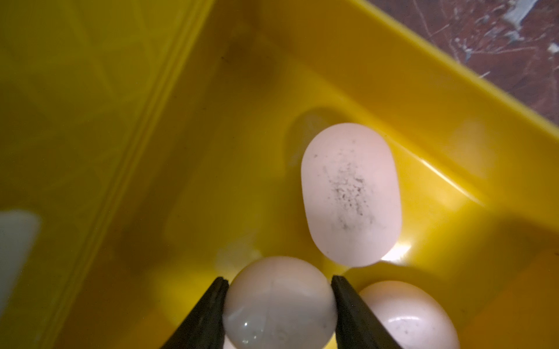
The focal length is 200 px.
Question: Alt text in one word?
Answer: Container

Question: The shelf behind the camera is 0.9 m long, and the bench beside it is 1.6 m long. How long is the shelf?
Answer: The shelf is 0.9 m long.

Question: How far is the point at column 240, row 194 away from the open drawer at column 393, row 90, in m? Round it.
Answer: 0.09 meters

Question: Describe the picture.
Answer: A dark gripper holds a smooth pale pink object over a yellow container with other pale pink objects in it.

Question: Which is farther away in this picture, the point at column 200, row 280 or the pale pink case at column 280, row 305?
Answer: The point at column 200, row 280

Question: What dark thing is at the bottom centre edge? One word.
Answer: Gripper

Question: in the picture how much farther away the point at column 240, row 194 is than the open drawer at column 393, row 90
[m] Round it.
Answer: 0.05 meters

